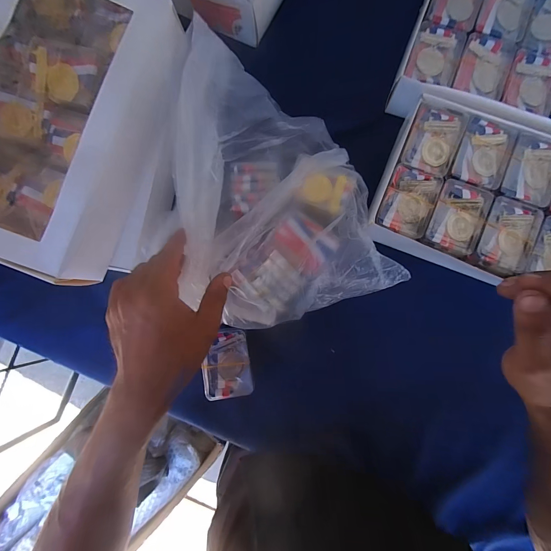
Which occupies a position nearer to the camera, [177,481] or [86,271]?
[86,271]

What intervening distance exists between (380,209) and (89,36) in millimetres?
359

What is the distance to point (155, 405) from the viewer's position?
0.782 ft

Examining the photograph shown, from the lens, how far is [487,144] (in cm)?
33.2

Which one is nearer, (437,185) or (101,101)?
(101,101)

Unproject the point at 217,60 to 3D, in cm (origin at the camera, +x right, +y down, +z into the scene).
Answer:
(-6.2, -22.9, 30.2)

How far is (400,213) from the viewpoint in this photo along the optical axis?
335 mm

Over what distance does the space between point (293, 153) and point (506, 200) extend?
0.253 metres

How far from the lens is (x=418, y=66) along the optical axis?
1.127ft

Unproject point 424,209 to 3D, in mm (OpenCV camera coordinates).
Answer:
(174, -77, 331)

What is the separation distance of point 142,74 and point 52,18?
0.104 meters

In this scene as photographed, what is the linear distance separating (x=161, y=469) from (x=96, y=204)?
512 millimetres

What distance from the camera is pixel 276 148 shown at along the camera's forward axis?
0.326 m

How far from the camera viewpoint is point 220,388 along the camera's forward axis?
0.341 m

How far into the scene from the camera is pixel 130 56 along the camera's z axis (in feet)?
0.902

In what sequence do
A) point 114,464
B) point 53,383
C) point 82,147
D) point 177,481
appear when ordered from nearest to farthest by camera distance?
1. point 114,464
2. point 82,147
3. point 177,481
4. point 53,383

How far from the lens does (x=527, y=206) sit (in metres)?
0.326

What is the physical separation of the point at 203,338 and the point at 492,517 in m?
0.413

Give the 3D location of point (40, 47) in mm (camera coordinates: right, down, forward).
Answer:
(-229, -222, 276)

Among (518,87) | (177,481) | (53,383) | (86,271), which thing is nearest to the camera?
(86,271)

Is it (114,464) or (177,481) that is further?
(177,481)

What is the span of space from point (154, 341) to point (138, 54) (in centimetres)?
27.6

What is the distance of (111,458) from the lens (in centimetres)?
23.6
